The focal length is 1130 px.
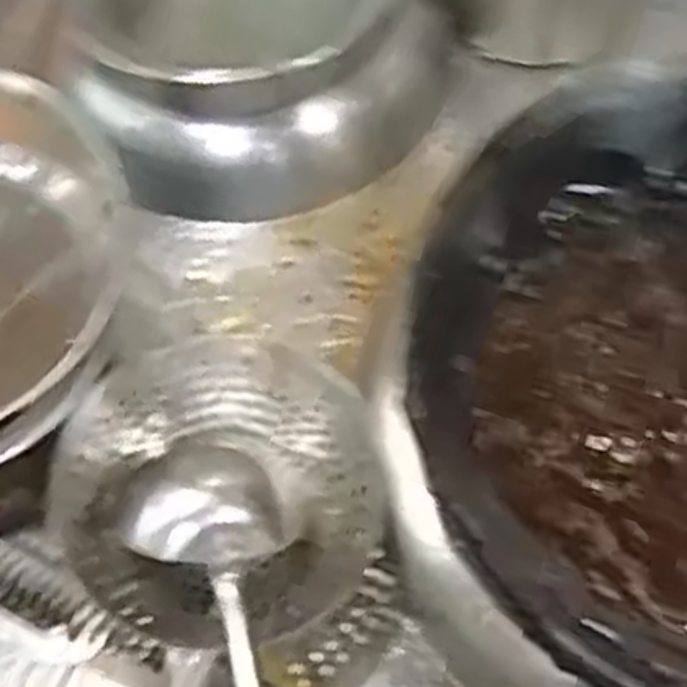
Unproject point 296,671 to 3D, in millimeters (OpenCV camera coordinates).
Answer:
(-34, 234, 812)

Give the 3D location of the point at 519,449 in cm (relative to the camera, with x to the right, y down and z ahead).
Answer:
(10.7, 6.4, 70.0)

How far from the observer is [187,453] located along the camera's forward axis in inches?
31.97

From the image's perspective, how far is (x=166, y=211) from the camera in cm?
97.5

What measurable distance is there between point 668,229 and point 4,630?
54.7 centimetres

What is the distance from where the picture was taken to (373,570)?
849 mm

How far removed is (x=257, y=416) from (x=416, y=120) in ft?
1.072

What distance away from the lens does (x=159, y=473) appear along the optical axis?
31.65 inches

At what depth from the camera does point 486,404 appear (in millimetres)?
706

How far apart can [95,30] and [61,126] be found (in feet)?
1.100

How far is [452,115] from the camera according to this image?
3.374 feet

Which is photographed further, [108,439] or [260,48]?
[260,48]

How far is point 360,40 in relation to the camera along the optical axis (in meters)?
0.985

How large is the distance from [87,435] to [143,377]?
0.065 m

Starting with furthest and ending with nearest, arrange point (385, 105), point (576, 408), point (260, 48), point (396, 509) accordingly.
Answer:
point (260, 48) > point (385, 105) > point (396, 509) > point (576, 408)

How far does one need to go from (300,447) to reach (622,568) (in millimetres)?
280

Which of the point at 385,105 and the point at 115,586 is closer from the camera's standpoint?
the point at 115,586

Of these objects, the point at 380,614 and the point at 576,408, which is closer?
the point at 576,408

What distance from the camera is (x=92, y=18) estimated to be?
107.3 cm

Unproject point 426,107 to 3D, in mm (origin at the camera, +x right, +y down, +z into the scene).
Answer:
(75, -216, 1030)

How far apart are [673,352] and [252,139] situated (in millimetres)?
489

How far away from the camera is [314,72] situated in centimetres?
99.4

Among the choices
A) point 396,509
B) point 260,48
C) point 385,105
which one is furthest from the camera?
point 260,48
